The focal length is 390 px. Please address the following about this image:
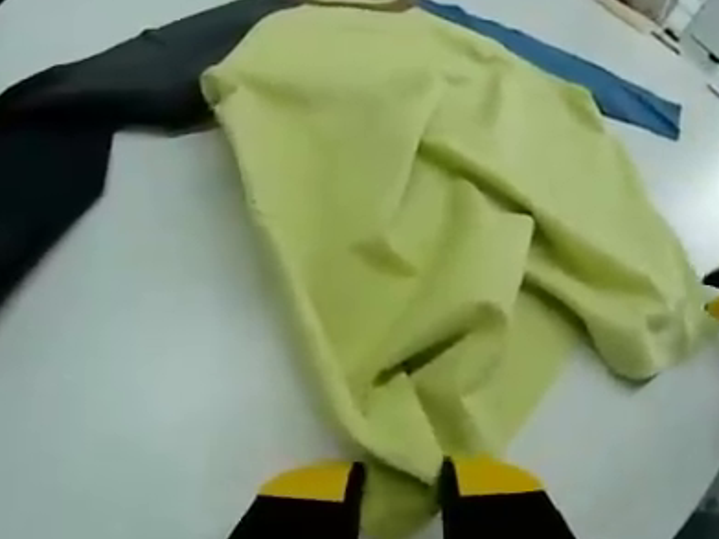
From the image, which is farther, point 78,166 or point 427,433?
point 78,166

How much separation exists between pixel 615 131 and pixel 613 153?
7.3cm

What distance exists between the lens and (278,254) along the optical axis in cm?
15.1

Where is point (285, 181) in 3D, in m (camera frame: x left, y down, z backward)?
(0.034, -0.040, -0.173)

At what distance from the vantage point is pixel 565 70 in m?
0.334

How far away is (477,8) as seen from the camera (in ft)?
1.248

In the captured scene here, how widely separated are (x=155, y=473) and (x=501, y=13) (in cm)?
54.5

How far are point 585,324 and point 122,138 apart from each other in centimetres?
25.9

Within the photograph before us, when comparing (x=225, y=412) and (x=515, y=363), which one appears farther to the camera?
(x=515, y=363)

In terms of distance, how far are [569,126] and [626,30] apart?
2.727 ft

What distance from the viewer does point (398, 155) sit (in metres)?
0.181

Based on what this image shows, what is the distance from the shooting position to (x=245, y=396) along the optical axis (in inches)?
5.00

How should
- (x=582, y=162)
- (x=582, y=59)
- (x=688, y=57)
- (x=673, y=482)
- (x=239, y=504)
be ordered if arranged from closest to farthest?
1. (x=239, y=504)
2. (x=673, y=482)
3. (x=582, y=162)
4. (x=582, y=59)
5. (x=688, y=57)

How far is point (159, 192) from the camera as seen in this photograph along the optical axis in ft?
0.533

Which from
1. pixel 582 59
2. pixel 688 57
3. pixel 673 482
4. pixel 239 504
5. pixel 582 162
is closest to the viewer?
pixel 239 504

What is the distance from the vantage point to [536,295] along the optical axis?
0.564ft

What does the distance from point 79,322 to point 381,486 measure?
12.9 centimetres

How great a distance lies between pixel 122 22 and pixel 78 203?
0.217 m

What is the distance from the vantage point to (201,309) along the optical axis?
14.0cm

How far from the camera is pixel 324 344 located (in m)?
0.134

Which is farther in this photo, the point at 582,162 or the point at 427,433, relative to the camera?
the point at 582,162

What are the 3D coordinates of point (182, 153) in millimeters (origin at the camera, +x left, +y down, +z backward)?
(89, -58, -176)

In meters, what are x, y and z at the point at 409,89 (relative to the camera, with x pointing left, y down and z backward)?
(-0.028, -0.107, -0.213)
